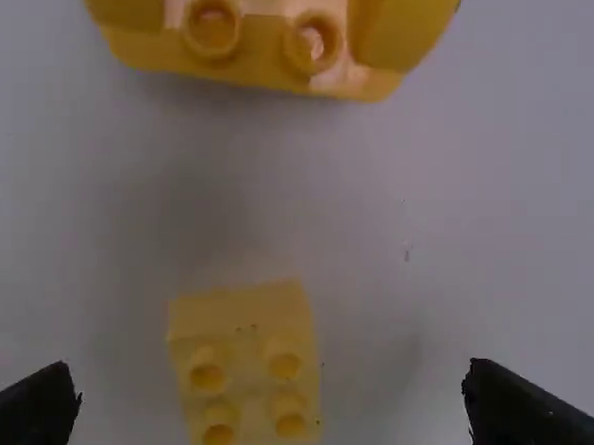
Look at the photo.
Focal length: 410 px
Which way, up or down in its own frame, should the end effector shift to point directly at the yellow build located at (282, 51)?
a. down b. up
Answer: b
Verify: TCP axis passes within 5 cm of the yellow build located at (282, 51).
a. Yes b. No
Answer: b
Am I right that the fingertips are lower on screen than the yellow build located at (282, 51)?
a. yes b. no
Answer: a
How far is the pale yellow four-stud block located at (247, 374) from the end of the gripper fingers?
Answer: 1.0 cm
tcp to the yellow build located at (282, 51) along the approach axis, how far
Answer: 0.7 cm
